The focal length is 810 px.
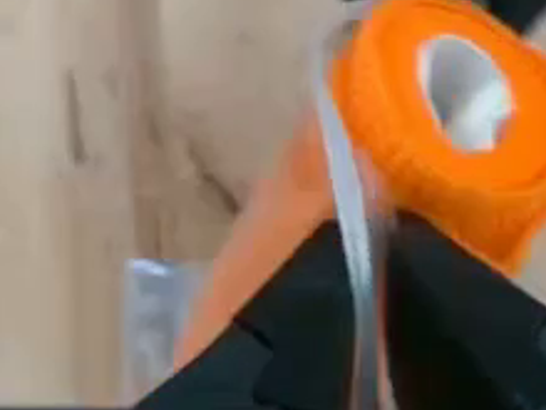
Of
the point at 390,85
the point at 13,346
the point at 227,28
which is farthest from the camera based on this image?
the point at 227,28

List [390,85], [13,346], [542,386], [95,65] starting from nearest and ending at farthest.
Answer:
[542,386] < [390,85] < [13,346] < [95,65]

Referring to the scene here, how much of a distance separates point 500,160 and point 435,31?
0.023 m

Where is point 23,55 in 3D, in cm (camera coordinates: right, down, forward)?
(-7.7, -4.6, 24.7)

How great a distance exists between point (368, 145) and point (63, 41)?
173 mm

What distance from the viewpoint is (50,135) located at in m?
0.235

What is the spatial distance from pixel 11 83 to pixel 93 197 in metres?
0.045

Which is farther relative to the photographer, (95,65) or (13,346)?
(95,65)

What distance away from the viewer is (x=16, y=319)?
20.5 centimetres

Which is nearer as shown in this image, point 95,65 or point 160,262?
point 160,262

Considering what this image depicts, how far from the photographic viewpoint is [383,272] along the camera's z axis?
3.94 inches

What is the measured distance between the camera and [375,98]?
0.110 metres

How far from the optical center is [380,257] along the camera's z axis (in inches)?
3.86

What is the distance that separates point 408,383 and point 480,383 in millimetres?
23

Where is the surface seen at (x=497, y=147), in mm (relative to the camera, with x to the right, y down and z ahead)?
(33, -8, 116)

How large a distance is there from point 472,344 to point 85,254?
0.163 m

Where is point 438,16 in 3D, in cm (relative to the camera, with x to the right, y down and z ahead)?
(2.6, -3.0, 12.5)

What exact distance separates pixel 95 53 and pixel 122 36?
13 millimetres

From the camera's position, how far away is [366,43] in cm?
11.5

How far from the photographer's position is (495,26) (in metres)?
0.129

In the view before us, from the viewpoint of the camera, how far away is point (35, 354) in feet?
0.663

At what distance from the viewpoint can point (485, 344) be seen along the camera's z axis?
0.233ft

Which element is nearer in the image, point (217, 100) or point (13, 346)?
point (13, 346)
